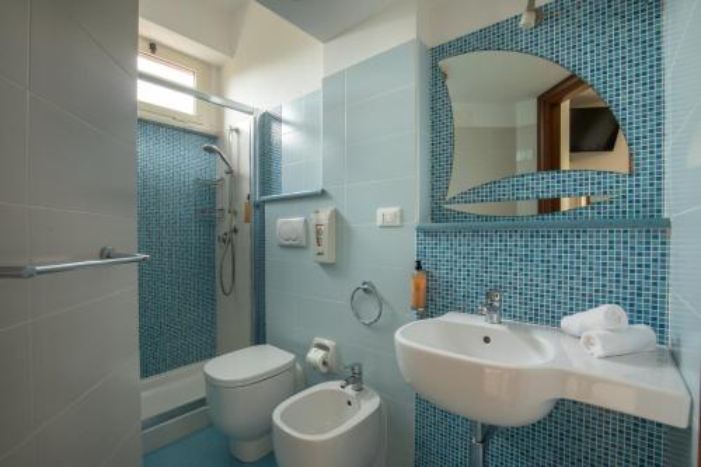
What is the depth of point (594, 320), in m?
0.986
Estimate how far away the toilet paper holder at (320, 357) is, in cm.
183.8
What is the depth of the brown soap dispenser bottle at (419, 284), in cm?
146.6
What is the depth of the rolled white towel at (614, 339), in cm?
93.0
